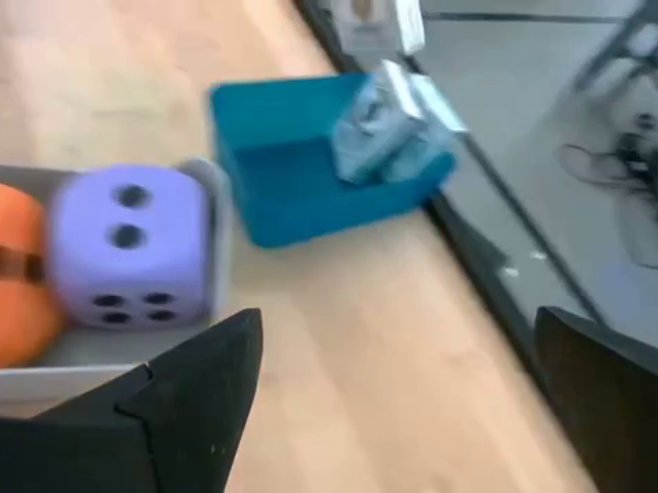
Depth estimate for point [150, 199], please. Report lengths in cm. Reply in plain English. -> Seen from the camera, point [150, 199] lies at a depth of 26.3 cm.
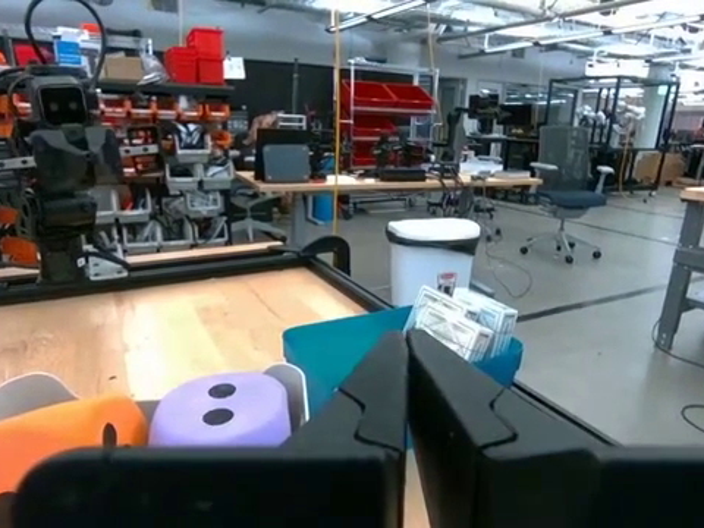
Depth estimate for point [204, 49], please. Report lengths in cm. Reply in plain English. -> Seen from the camera, point [204, 49] lies at a depth of 226.4 cm.
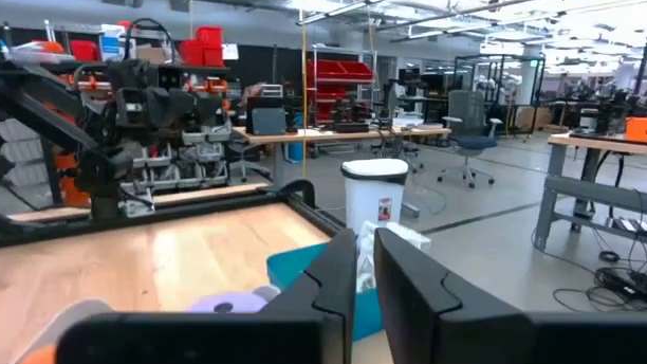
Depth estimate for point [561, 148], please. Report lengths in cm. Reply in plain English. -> Seen from the camera, point [561, 148] lies at a depth of 224.7 cm.
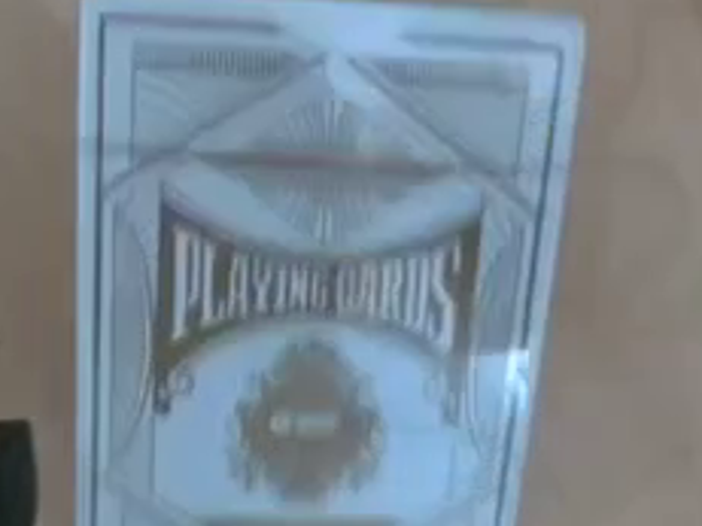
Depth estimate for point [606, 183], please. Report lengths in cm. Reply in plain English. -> Seen from the camera, point [606, 183] lies at a depth of 15.7 cm.
